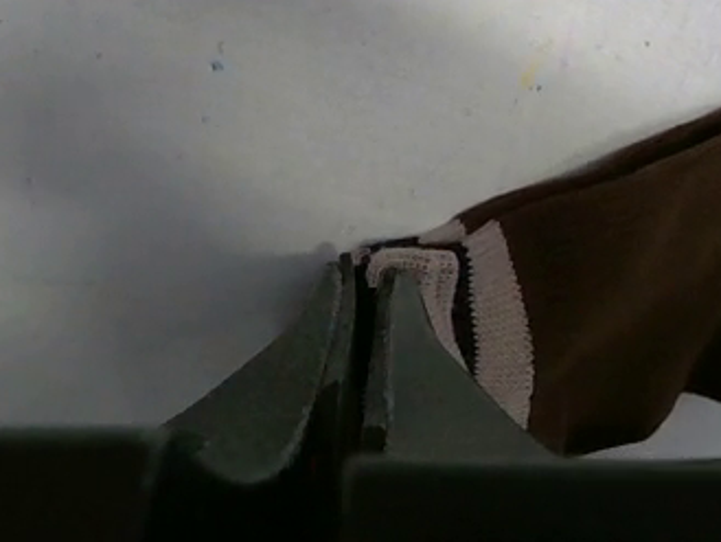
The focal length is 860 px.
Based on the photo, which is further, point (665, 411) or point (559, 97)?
point (665, 411)

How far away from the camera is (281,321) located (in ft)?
0.508

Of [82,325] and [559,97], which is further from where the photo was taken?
[559,97]

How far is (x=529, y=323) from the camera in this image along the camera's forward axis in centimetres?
17.8

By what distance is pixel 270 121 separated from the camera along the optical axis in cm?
13.7

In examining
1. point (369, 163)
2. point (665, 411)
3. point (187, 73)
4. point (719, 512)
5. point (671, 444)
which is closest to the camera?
point (719, 512)

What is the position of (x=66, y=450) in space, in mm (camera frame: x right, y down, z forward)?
(-12, 7, 36)

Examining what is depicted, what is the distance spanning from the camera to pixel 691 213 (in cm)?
20.1

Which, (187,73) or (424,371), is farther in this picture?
(187,73)

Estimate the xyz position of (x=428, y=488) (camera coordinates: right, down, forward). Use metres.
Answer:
(0.003, 0.008, 0.034)

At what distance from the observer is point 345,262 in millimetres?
146

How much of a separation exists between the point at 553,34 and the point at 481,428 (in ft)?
0.344

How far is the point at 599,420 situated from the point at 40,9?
0.155m

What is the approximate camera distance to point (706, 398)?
0.807 feet

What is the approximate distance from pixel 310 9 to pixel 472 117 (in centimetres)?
4.2

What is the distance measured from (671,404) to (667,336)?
0.063ft

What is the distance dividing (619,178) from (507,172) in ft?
0.099

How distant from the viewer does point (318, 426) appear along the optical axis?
8.3 centimetres

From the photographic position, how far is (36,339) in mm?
131

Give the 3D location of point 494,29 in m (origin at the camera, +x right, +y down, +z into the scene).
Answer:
(0.025, -0.045, 0.154)

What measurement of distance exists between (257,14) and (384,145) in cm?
3.5

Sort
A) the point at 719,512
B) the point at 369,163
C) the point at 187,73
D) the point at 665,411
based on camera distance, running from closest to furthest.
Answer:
1. the point at 719,512
2. the point at 187,73
3. the point at 369,163
4. the point at 665,411

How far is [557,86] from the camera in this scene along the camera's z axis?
0.169 meters
